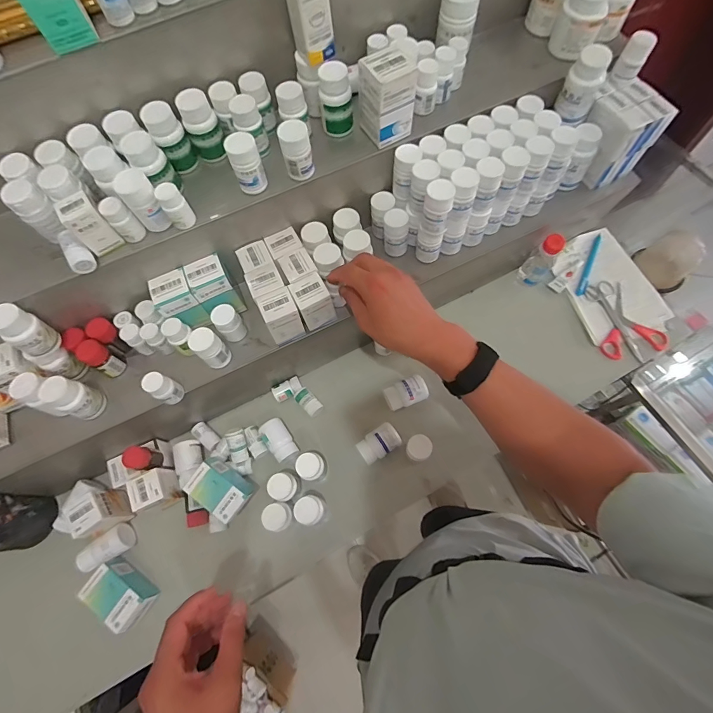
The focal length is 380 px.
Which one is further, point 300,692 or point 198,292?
point 300,692

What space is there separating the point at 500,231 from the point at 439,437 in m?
1.044

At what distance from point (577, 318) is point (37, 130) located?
764mm

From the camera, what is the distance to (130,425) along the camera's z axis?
54.2 cm

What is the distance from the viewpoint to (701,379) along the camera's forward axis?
1.103m

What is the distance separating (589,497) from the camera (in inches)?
15.04

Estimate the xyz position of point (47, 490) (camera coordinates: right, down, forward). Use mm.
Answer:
(-446, 194, 544)

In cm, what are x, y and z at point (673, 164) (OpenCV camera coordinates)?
(89.2, -54.0, 105.9)

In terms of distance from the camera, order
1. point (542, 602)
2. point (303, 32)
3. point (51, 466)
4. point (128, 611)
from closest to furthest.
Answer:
point (542, 602), point (303, 32), point (128, 611), point (51, 466)

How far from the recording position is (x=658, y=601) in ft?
0.831

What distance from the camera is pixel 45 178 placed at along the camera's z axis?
0.382m

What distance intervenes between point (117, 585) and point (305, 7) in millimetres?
704

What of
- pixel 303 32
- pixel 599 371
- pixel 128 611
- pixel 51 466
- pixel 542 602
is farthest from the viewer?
pixel 599 371

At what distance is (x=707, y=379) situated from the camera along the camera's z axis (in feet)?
3.617

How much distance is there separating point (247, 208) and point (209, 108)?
0.358ft

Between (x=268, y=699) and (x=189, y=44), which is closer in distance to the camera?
(x=189, y=44)

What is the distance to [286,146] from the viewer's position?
1.351ft

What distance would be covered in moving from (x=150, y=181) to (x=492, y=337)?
0.592 metres

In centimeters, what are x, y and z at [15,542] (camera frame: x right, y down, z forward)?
(-47.2, 25.7, 52.1)

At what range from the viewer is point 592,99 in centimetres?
49.9

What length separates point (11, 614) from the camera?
0.523m

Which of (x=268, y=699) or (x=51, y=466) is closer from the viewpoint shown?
(x=51, y=466)

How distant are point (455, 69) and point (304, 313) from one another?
1.152 feet
